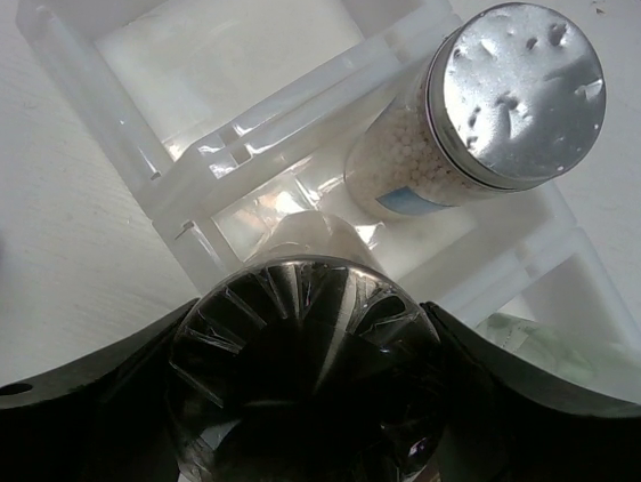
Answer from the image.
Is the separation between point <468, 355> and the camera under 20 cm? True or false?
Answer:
True.
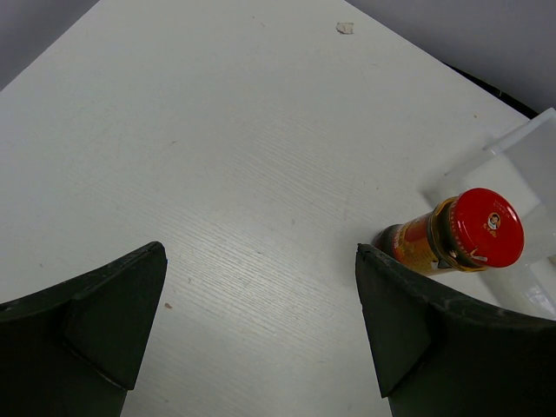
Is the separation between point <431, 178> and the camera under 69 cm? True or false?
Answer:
True.
